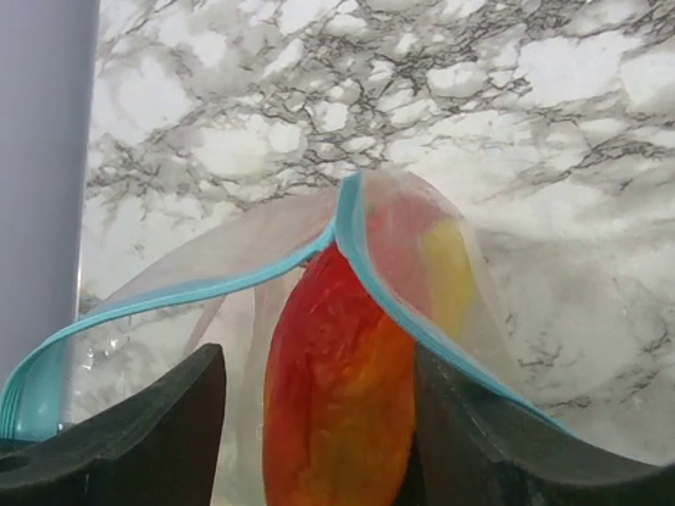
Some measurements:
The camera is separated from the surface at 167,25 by 524 mm.
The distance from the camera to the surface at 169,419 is 97 mm.
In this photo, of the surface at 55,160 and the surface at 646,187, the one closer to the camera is the surface at 646,187.
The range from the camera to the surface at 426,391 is 122 mm.
